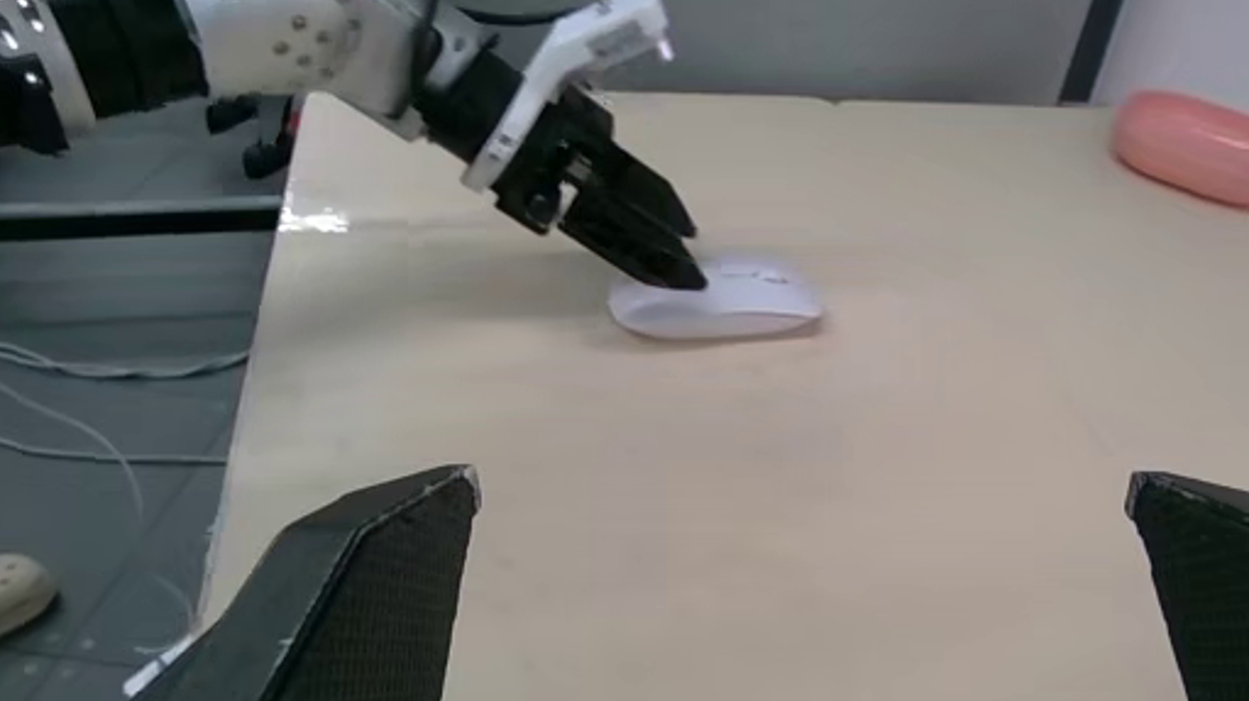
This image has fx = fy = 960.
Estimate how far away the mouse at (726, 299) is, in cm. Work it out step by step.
Physical span ≈ 10.8 cm
Edges: (609, 299), (817, 299)
Span in the image = 817 - 609 = 208 px
Distance = focal length * physical span / span in the image = 960 * 10.8 / 208 = 49.8 cm
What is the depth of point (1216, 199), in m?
0.723
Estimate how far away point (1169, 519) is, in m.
0.096
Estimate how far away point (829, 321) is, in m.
0.500
